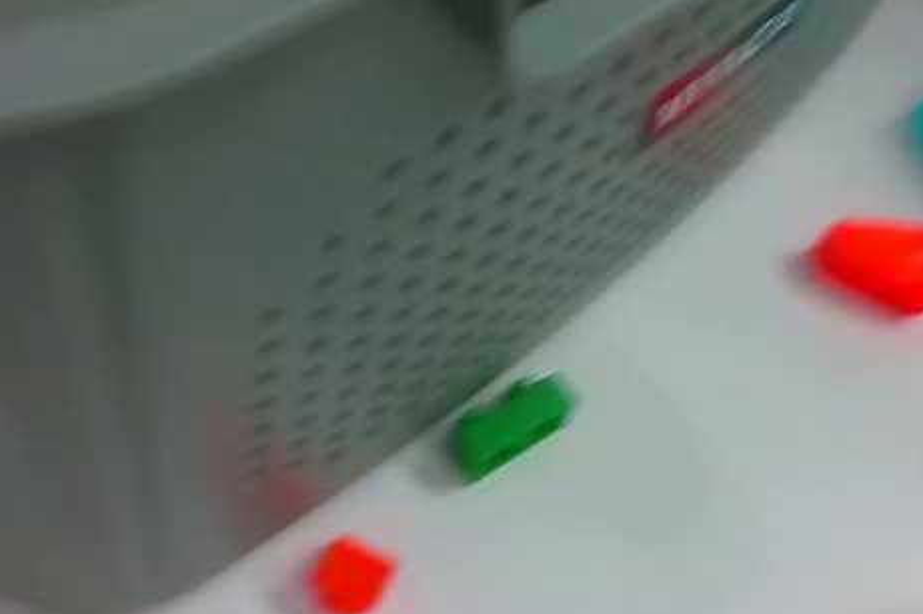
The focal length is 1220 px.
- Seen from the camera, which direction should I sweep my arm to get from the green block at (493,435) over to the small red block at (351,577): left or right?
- left
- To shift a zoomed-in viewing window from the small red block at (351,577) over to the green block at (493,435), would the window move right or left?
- right
